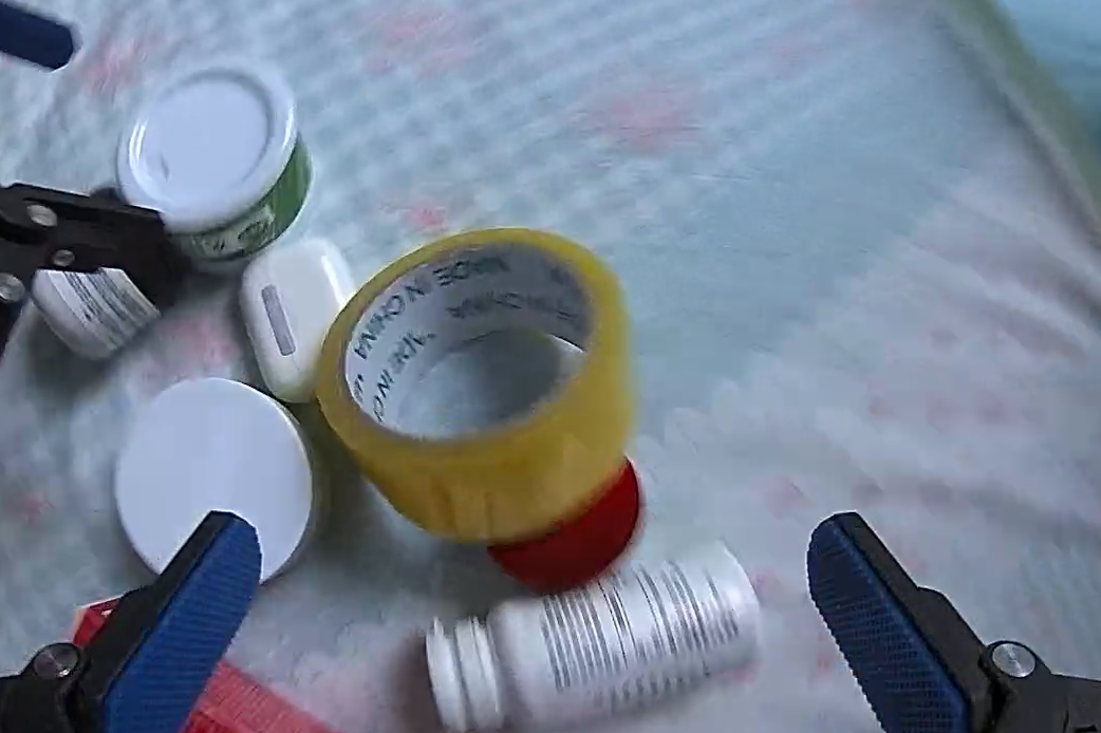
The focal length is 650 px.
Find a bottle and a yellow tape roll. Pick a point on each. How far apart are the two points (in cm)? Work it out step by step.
Bottle: at (626, 640), depth: about 18.0 cm
Yellow tape roll: at (503, 483), depth: about 16.8 cm
Gap across the image: about 6.5 cm
Depth gap = 18.0 - 16.8 = 1.2 cm
Total distance = sqrt(gap across the image^2 + depth gap^2) = sqrt(6.5^2 + 1.2^2) = 6.6 cm
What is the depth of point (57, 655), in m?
0.063
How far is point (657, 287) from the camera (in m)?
0.255
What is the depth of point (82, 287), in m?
0.182
